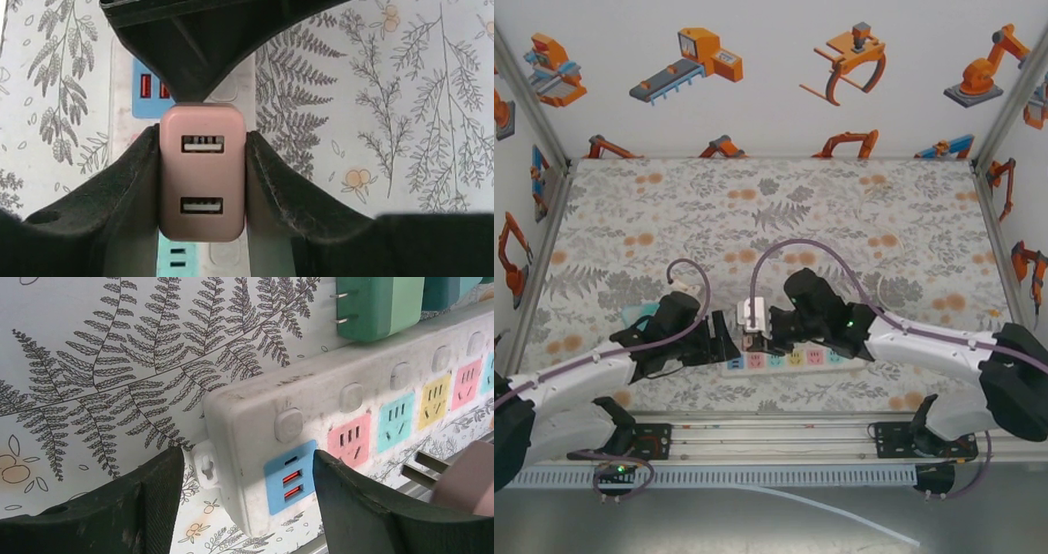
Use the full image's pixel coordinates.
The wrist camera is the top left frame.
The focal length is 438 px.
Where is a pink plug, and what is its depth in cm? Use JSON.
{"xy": [201, 202], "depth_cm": 12.6}
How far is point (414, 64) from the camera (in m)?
0.289
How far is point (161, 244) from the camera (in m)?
0.102
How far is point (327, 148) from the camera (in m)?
0.270
